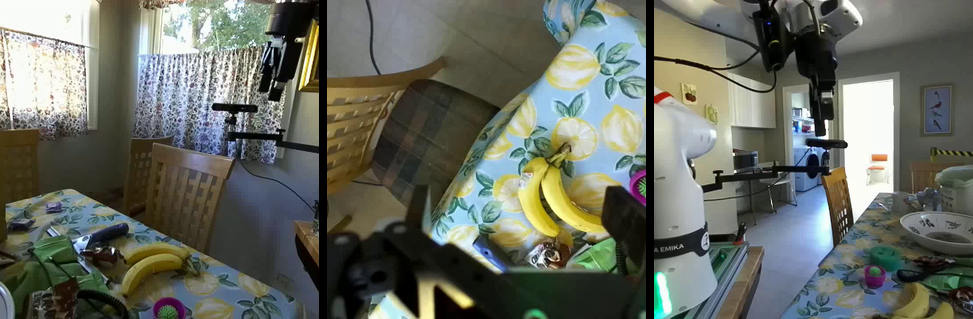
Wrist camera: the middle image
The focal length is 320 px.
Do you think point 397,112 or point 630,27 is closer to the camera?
point 630,27
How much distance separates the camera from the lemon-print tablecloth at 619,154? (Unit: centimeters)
57.6
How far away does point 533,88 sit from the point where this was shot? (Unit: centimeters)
57.4
